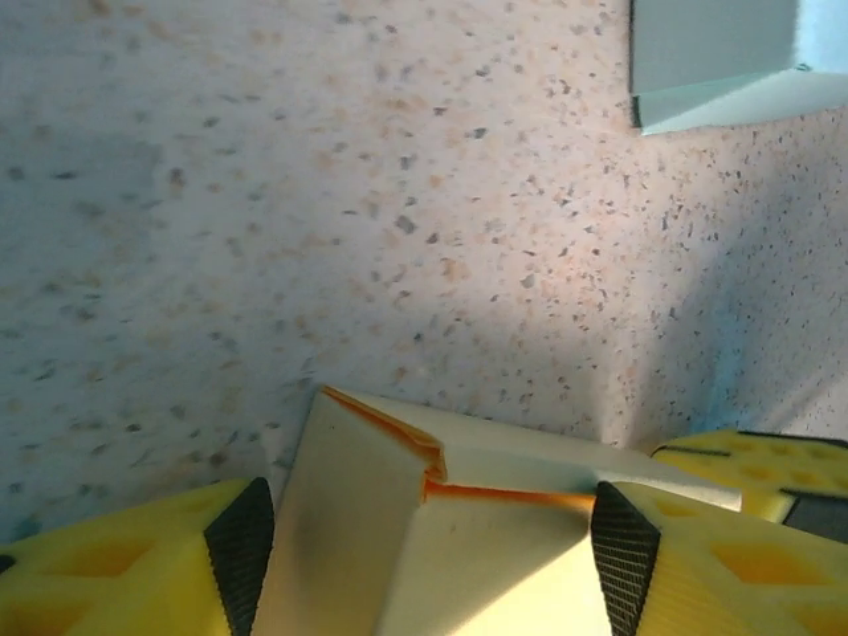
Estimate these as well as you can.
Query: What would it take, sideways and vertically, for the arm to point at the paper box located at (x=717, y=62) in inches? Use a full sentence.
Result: In the wrist camera view, aligning the jaws with the paper box located at (x=717, y=62) takes a move of 2.7 inches to the right and 2.8 inches up.
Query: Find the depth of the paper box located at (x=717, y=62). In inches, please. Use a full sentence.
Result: The distance from the camera to the paper box located at (x=717, y=62) comes out to 4.8 inches.
